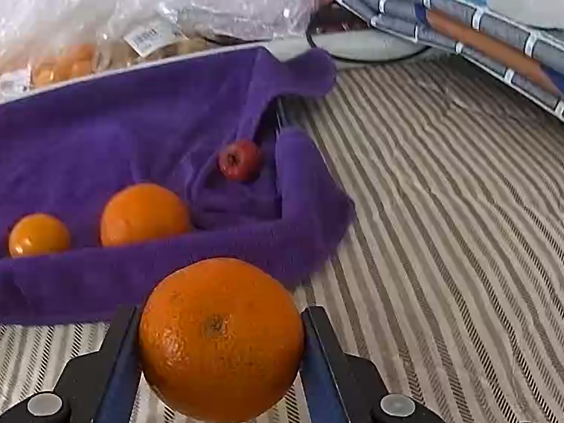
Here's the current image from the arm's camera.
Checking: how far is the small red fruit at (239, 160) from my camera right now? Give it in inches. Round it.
10 in
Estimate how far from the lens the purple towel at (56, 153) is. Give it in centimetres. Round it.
34 cm
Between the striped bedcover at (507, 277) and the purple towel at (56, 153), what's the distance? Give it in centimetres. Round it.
31 cm
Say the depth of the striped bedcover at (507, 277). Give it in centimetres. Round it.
18 cm
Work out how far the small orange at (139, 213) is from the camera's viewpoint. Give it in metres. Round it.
0.20 m
